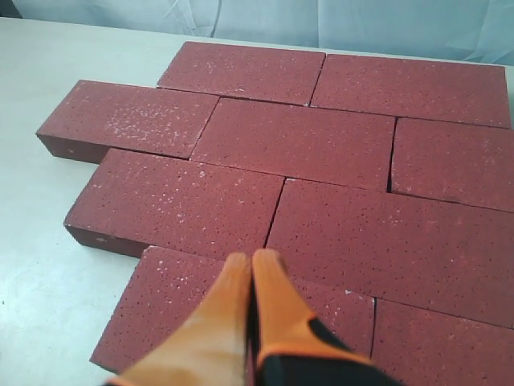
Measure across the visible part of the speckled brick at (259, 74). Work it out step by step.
Real size ≈ 23.1 cm
Opposite edges: (169, 66), (316, 79)
Size in the image = √((316 − 169)² + (79 − 66)²) = 148 px
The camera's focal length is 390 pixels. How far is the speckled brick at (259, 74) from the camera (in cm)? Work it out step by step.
Depth = focal length × real size / size in the image = 390 × 23.1 / 148 = 60.9 cm
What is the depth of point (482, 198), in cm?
41.0
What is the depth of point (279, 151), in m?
0.484
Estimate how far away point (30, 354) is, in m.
0.421
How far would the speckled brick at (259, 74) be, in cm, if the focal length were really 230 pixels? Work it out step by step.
Depth = focal length × real size / size in the image = 230 × 23.1 / 148 = 35.9 cm
